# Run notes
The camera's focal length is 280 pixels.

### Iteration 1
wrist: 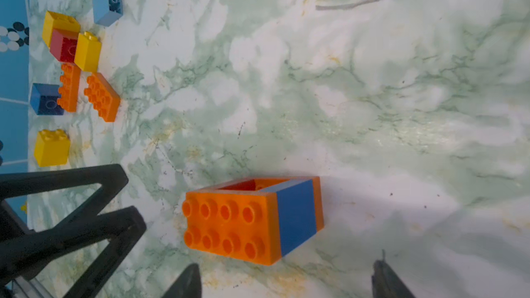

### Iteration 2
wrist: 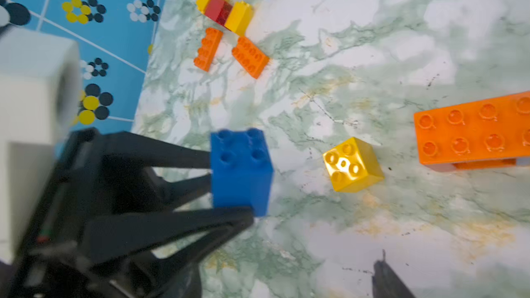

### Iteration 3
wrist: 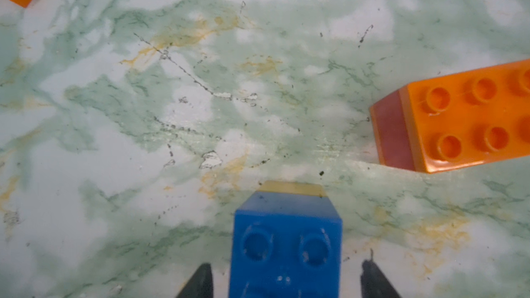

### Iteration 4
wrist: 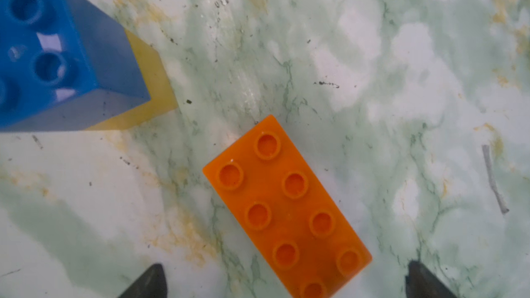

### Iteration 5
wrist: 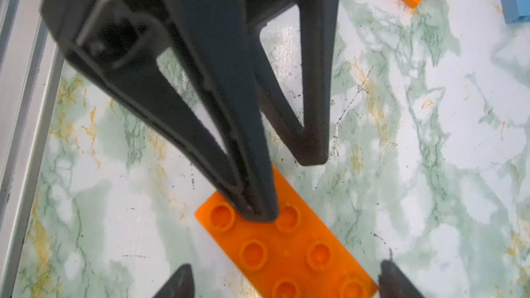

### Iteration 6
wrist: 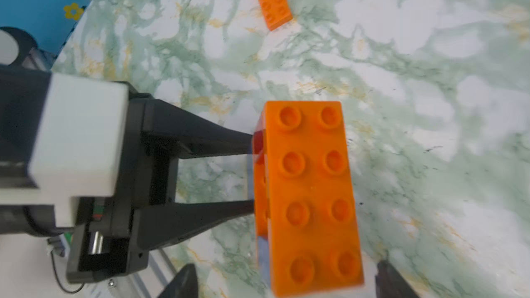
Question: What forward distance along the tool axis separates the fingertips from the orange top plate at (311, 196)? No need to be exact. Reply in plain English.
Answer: Something like 10 millimetres.

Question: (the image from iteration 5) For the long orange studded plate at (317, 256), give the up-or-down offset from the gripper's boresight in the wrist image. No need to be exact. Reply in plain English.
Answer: Should be 7 millimetres up.

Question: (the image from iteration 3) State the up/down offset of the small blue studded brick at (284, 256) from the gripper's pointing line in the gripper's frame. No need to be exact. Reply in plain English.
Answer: 19 millimetres up in the wrist view.

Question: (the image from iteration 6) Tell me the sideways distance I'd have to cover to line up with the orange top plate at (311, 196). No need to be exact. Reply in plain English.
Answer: My estimate is 6 millimetres right.

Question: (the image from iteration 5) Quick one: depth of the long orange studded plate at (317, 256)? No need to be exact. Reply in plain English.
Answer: 94 millimetres from the camera.

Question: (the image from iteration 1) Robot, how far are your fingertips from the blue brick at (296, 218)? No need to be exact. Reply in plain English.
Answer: 61 millimetres from the fingertips.

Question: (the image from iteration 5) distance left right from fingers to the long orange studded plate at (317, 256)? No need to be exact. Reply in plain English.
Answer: Just about 8 millimetres right.

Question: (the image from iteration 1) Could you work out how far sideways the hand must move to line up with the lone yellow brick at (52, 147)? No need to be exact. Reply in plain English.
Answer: Just about 322 millimetres left.

